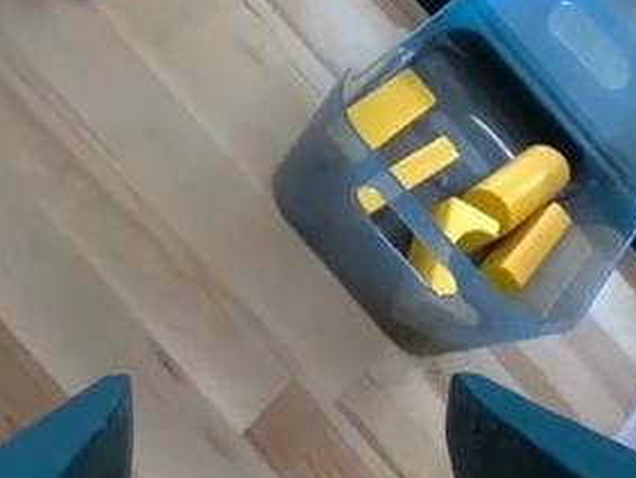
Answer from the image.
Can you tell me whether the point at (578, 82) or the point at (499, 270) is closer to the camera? point at (499, 270)
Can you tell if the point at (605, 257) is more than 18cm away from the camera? yes
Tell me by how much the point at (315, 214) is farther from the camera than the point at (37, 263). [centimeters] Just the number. 4.9
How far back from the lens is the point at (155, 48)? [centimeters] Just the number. 36.1
